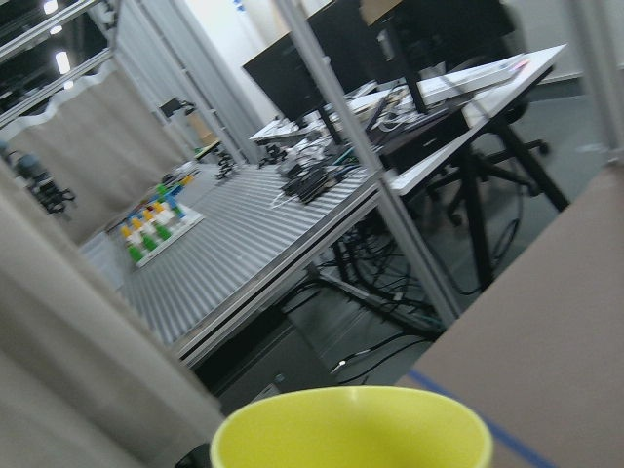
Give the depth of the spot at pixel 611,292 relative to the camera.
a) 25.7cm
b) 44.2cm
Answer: b) 44.2cm
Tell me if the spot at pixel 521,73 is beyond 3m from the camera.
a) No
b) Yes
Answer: a) No
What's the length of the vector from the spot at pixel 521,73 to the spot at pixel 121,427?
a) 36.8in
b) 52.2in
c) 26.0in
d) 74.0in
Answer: b) 52.2in
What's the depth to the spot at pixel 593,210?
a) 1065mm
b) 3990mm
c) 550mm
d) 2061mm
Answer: c) 550mm
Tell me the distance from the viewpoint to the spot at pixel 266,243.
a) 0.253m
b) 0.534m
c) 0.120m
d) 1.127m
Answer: d) 1.127m
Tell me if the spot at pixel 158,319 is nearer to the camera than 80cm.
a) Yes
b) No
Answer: b) No
